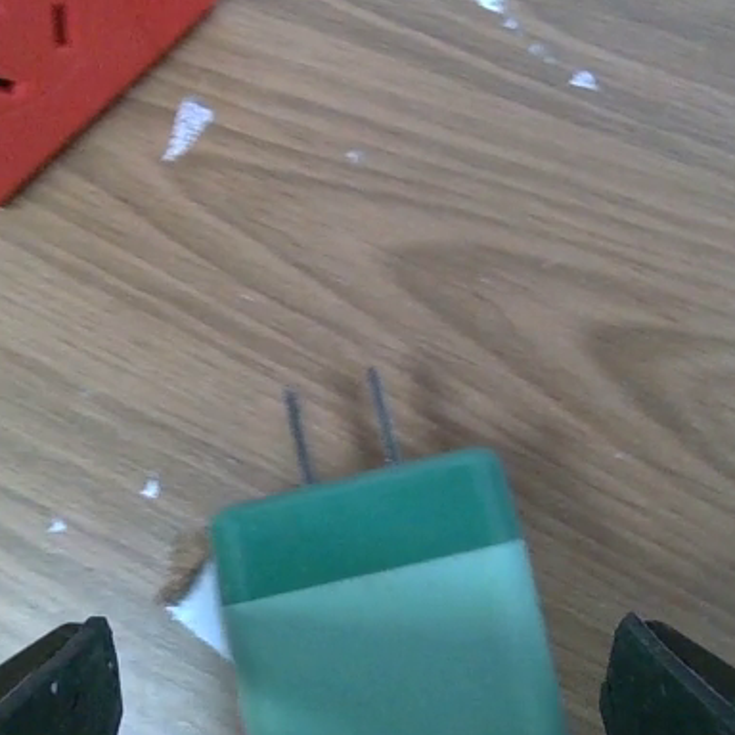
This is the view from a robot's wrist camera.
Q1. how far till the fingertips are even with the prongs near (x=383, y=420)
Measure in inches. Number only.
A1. 1.6

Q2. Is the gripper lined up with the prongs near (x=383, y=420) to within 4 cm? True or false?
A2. True.

